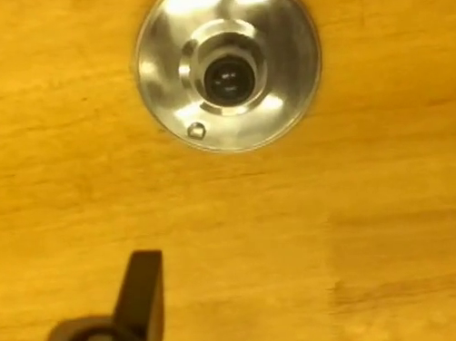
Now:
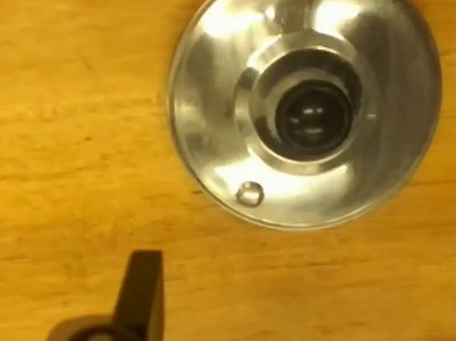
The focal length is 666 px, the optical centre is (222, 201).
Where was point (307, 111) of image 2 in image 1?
[224, 76]
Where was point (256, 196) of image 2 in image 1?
[201, 131]
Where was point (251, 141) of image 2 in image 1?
[193, 95]
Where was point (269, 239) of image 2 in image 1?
[214, 160]
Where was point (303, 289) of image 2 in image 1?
[243, 192]
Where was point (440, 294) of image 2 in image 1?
[338, 190]
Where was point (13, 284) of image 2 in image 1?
[43, 200]
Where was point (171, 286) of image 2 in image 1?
[151, 195]
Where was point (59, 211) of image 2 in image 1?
[70, 149]
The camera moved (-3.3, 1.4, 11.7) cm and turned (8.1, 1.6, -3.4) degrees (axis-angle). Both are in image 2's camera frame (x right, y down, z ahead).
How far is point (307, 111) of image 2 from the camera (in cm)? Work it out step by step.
In image 1: (224, 76)
Lens distortion: small
Corrected for the turn = (224, 76) rotated by (-8.1, -1.6, 3.4) degrees = (210, 171)
Parallax in x = 210 - 307 = -97 px
Pixels from centre = 210 - 222 = -12 px
Depth = (focal length * move right - pixels from centre * move ahead) / parallax = (666 * (-3.3) - (-12) * 11.7) / (-97) = (-2197.8 - (-140.4)) / (-97) = -2057.4 / (-97) = 21.2 cm
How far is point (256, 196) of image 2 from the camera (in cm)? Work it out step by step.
In image 1: (201, 131)
Lens distortion: small
Corrected for the turn = (201, 131) rotated by (-8.1, -1.6, 3.4) degrees = (184, 224)
Parallax in x = 184 - 256 = -72 px
Pixels from centre = 184 - 222 = -38 px
Depth = (focal length * move right - pixels from centre * move ahead) / parallax = (666 * (-3.3) - (-38) * 11.7) / (-72) = (-2197.8 - (-444.6)) / (-72) = -1753.2 / (-72) = 24.4 cm
